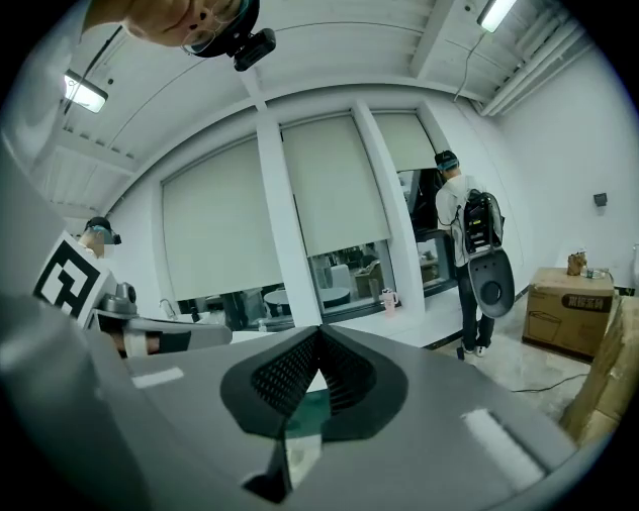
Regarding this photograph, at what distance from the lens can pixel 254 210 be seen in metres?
1.365

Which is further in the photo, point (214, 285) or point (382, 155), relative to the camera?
point (214, 285)

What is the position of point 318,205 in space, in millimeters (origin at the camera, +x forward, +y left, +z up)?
(1341, 5, 453)

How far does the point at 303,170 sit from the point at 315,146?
283 mm

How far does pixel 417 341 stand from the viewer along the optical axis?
3.640ft

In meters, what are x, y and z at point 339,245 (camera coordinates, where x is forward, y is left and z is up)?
(1.347, -0.175, 0.085)

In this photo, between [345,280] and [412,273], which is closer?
[412,273]

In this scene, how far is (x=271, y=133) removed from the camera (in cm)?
118.6

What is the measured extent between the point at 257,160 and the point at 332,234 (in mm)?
1081

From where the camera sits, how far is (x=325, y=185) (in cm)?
132.9

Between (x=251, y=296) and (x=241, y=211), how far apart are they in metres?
0.952

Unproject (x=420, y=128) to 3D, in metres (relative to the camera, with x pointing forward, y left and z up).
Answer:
(1.256, -1.159, 1.469)

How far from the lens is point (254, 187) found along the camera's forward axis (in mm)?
1355

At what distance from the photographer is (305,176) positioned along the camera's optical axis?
4.379 ft

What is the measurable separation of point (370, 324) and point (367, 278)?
0.469m

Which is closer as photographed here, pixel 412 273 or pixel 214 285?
pixel 412 273

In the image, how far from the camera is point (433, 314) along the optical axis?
3.680 ft

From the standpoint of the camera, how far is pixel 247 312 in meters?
1.681

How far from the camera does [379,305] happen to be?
1.465 meters

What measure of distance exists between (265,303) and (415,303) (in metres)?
1.522

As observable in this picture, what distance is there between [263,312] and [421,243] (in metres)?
1.982
